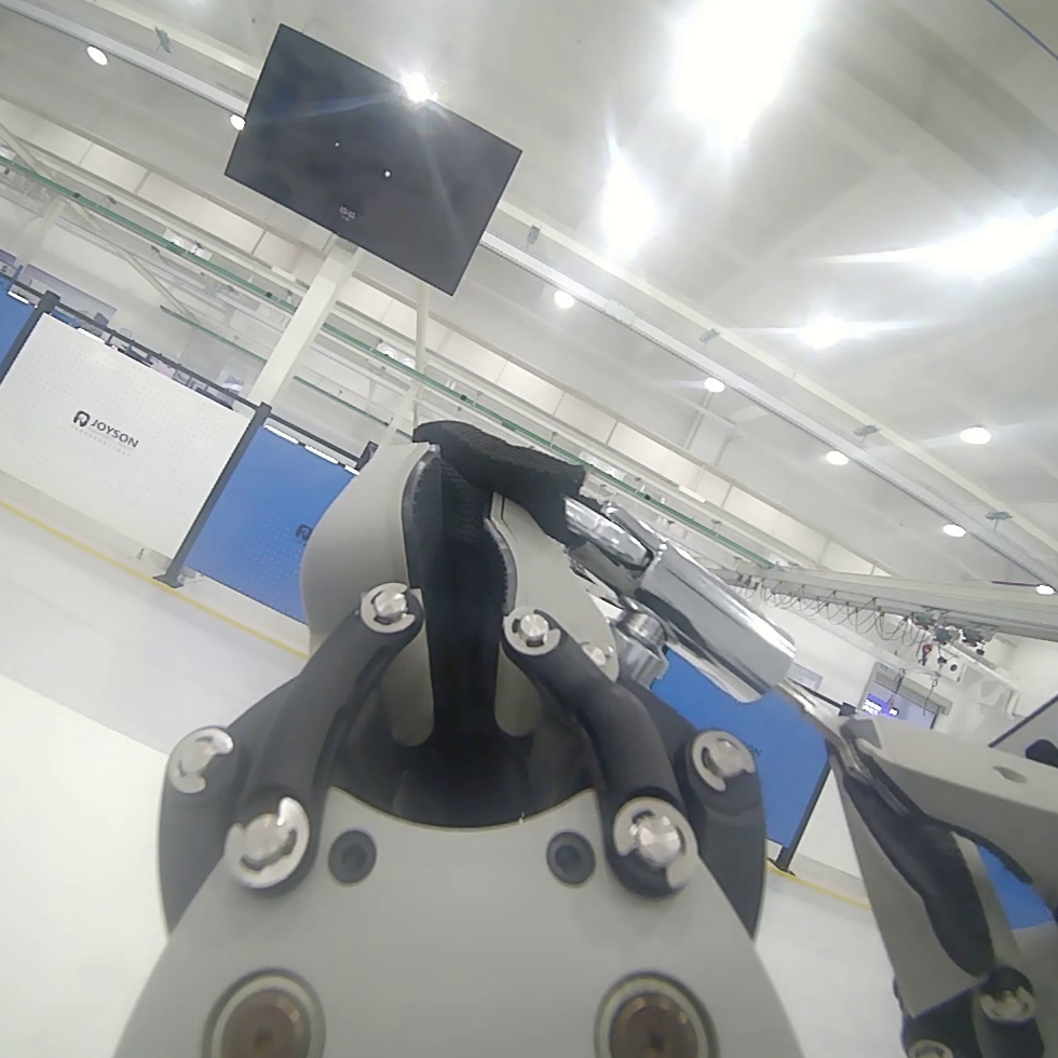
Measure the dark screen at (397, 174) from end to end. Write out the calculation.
Actual span: about 176.4 cm
Edge pixels: (251, 98), (489, 223)
Apparent span = sqrt((489 - 251)^2 + (223 - 98)^2) = 269 px
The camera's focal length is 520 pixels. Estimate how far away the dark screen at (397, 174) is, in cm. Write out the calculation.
Distance = focal length * actual span / apparent span = 520 * 176.4 / 269 = 341.0 cm
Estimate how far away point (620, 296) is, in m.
4.650
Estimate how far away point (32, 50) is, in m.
4.577
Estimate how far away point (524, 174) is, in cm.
424.8
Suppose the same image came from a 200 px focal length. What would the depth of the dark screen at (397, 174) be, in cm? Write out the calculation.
Distance = focal length * actual span / apparent span = 200 * 176.4 / 269 = 131.2 cm
